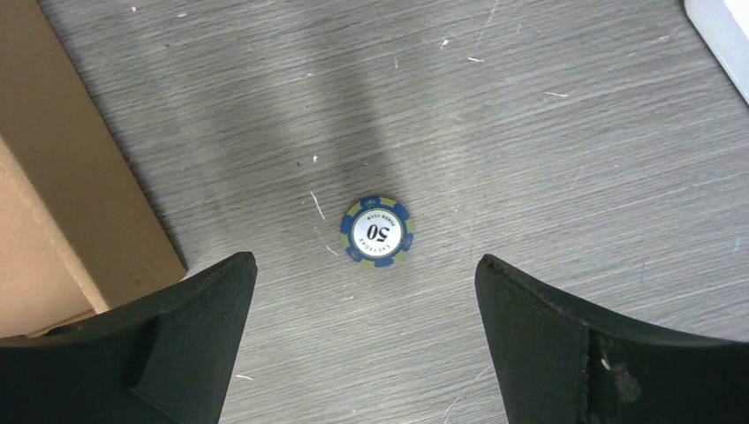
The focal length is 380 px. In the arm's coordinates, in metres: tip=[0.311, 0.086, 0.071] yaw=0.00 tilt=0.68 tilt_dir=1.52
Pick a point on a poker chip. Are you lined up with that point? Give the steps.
Poker chip: at (378, 223)
Going straight down, the gripper lands at: (359, 228)
Gap right in the picture: about 0.011 m
Gap up in the picture: about 0.003 m
Picture right, in the arm's axes = (cos(yaw), sin(yaw)) = (cos(0.00), sin(0.00)) = (1.000, 0.000)
Picture up, in the arm's axes = (-sin(yaw), cos(yaw)) = (0.000, 1.000)
Move = gap right * picture right + gap up * picture up = 0.011 * (1.000, 0.000) + 0.003 * (0.000, 1.000) = (0.011, 0.003) m
New position = tip + move = (0.311, 0.086) + (0.011, 0.003) = (0.322, 0.089) m
Length of the move = sqrt(0.011^2 + 0.003^2) = 0.011 m
Lined up (within 0.02 m)? 0.011 < 0.02, so yes
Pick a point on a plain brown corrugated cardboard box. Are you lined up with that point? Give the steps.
Plain brown corrugated cardboard box: at (87, 252)
Going straight down, the gripper lands at: (359, 228)
Gap right in the picture: about -0.106 m
Gap up in the picture: about 0.005 m (measured in the arm's xy plane; from this camera angle, the point appears below the landing spot)
Picture right, in the arm's axes = (cos(yaw), sin(yaw)) = (cos(0.00), sin(0.00)) = (1.000, 0.000)
Picture up, in the arm's axes = (-sin(yaw), cos(yaw)) = (0.000, 1.000)
Move = gap right * picture right + gap up * picture up = -0.106 * (1.000, 0.000) + 0.005 * (0.000, 1.000) = (-0.106, 0.005) m
New position = tip + move = (0.311, 0.086) + (-0.106, 0.005) = (0.205, 0.091) m
Length of the move = sqrt((-0.106)^2 + 0.005^2) = 0.106 m
Lined up (within 0.02 m)? 0.106 >= 0.02, so no
